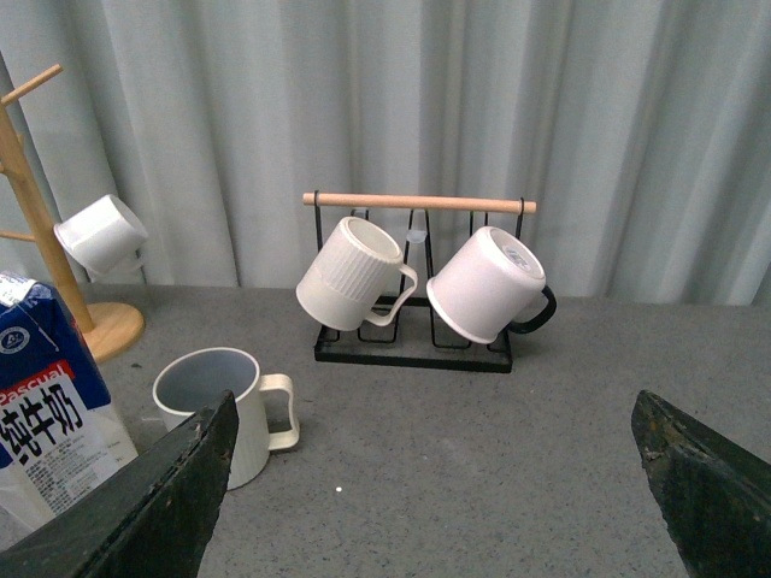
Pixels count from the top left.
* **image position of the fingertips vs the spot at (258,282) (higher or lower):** Lower
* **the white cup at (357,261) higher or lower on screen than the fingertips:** Higher
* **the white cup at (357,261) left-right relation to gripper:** Left
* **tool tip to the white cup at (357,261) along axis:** 35 centimeters
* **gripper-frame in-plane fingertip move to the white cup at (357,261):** 4 centimeters to the left, then 14 centimeters down
